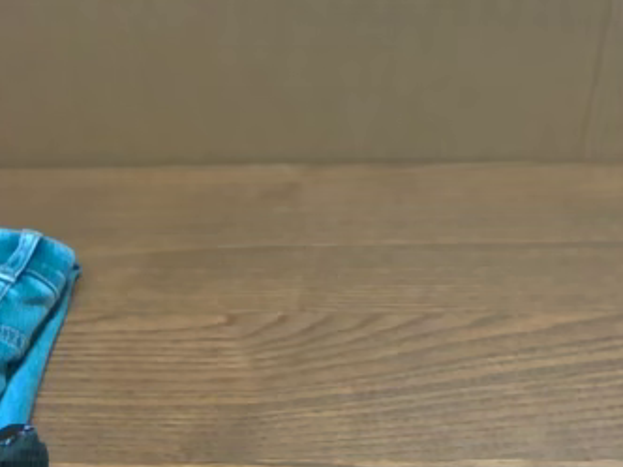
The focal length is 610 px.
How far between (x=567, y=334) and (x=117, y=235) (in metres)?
0.350

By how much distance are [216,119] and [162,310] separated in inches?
9.94

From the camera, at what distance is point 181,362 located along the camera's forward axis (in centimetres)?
36.4

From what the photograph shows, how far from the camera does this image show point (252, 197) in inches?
21.83

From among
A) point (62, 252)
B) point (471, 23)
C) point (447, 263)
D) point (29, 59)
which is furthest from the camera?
point (29, 59)

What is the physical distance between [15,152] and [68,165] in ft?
0.180

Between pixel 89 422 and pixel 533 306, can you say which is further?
pixel 533 306

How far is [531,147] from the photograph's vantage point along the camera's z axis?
1.961ft

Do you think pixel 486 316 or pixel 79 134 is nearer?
pixel 486 316

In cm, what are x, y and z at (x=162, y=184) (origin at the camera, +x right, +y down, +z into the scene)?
(-14.1, -4.6, 58.7)

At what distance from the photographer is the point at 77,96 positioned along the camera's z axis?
0.604 metres

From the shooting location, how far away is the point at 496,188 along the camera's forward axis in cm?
55.3

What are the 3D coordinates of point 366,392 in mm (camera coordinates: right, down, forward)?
(31, 89, 336)

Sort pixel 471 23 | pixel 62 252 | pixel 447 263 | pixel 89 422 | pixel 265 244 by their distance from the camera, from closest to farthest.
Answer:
pixel 89 422
pixel 62 252
pixel 447 263
pixel 265 244
pixel 471 23

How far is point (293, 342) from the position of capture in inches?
14.82

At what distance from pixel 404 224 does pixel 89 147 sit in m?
0.338

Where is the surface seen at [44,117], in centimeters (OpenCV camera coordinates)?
(-26.5, -11.5, 61.8)

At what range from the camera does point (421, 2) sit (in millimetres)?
536

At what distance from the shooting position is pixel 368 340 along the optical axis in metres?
0.375

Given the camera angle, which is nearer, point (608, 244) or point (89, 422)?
point (89, 422)

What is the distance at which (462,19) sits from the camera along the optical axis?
0.540 m

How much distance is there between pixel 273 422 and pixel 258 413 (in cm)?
1.1

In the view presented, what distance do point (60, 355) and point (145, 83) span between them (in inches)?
12.06
